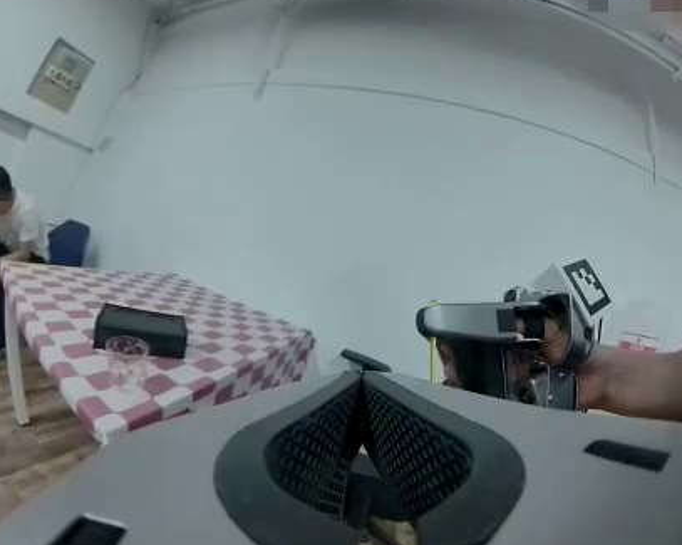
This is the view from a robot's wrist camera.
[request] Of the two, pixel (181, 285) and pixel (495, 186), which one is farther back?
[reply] Pixel (181, 285)
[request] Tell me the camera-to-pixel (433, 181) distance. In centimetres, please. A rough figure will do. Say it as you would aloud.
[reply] One hundred sixteen centimetres
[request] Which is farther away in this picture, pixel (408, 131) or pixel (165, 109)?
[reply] Pixel (165, 109)
